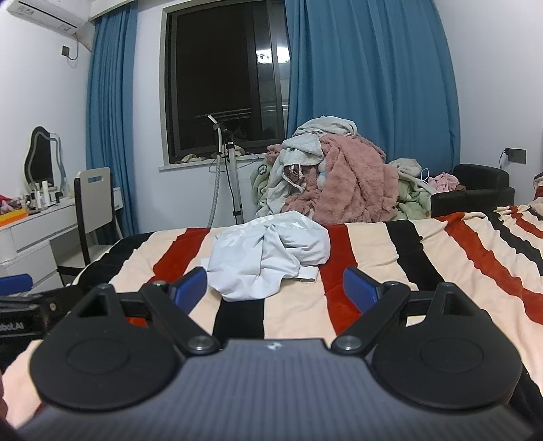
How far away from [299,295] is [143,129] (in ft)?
6.15

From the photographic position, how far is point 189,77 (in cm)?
172.8

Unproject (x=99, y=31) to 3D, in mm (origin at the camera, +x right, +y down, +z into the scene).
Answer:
(-1535, -1564, 1352)

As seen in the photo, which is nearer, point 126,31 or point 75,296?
point 75,296

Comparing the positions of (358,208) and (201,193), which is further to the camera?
(201,193)

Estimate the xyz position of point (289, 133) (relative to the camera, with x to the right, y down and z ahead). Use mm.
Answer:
(91, -523, 1664)

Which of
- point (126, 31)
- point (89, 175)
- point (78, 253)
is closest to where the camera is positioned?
point (89, 175)

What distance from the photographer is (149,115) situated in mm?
1707

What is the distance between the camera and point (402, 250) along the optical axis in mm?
562

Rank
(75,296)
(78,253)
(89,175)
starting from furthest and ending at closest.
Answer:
1. (78,253)
2. (89,175)
3. (75,296)

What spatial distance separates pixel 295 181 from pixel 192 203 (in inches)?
36.03

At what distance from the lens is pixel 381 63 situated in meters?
1.51

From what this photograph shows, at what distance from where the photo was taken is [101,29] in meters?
1.34

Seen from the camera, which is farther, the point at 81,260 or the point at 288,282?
the point at 81,260

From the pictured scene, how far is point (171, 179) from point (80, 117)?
997mm

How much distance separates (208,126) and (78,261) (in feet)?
4.44

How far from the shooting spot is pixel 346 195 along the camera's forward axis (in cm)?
114.6

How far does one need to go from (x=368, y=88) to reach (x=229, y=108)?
3.447 feet

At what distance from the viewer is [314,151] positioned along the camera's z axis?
4.149 feet

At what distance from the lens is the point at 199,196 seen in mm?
1822

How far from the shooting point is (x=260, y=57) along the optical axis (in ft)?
5.60

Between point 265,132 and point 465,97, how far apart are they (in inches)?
65.38

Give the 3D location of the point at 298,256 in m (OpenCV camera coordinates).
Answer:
(0.046, 0.095, 0.513)
